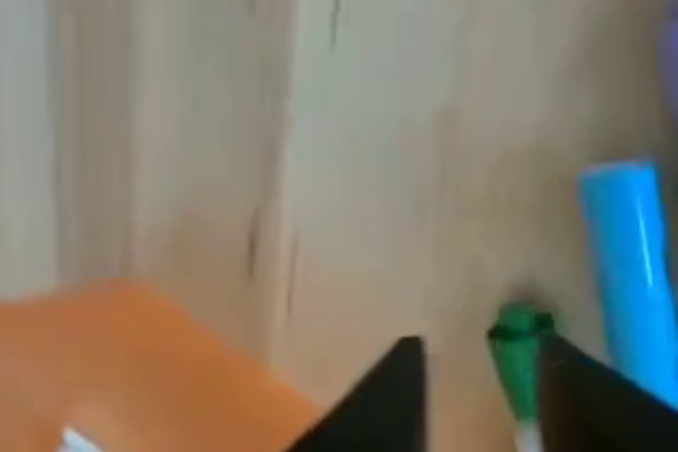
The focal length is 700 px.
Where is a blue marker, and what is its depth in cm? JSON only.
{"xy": [627, 235], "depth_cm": 16.0}
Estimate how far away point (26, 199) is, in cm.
20.6
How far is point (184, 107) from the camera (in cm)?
18.9
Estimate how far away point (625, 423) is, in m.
0.076
